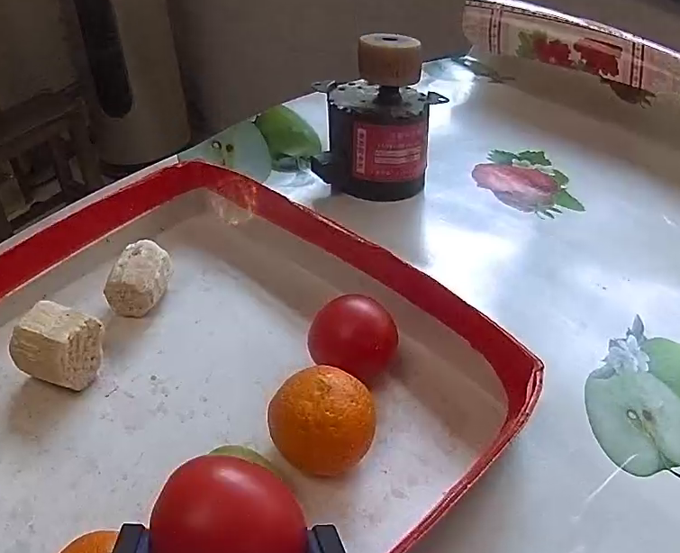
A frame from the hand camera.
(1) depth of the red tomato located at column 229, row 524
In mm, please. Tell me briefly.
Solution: The camera is 101 mm from the red tomato located at column 229, row 524.
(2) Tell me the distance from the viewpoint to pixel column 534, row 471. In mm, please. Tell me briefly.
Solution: It's about 184 mm away.
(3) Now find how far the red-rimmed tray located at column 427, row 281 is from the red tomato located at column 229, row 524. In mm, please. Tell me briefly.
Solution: Around 134 mm.
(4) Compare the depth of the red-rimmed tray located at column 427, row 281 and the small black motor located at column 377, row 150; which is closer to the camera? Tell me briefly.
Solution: The red-rimmed tray is nearer the lens.
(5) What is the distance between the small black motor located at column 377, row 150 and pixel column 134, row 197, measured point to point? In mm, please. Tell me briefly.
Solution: Approximately 131 mm.
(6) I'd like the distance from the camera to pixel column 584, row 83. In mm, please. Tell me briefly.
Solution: Maybe 453 mm.
